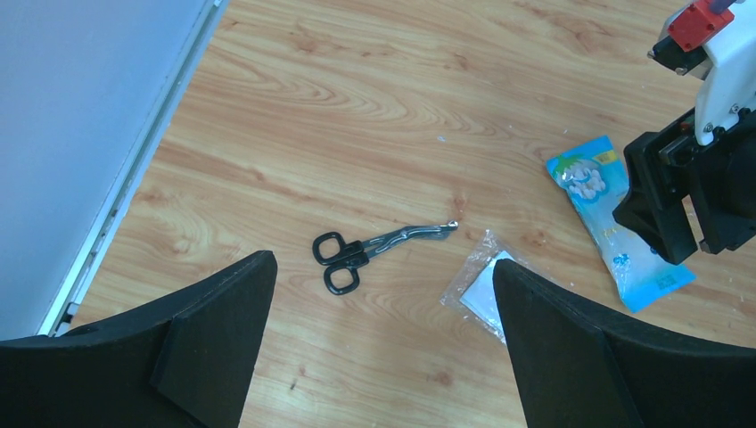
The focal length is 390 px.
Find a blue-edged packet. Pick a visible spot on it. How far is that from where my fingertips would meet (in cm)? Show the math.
Where the fingertips would meet: pixel (383, 266), depth ≈ 14.9 cm
Blue-edged packet: pixel (587, 169), depth ≈ 40.9 cm
Ahead = object depth − fingertip depth = 40.9 − 14.9 = 26.0 cm
Right of the fingertips ≈ 21.7 cm
Down from the fingertips ≈ -7.0 cm
Distance = √(ahead² + right² + down²) = √(26.0² + 21.7² + (-7.0)²) = 34.6 cm
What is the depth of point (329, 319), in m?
0.36
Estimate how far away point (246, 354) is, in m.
0.12
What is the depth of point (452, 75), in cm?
44.9
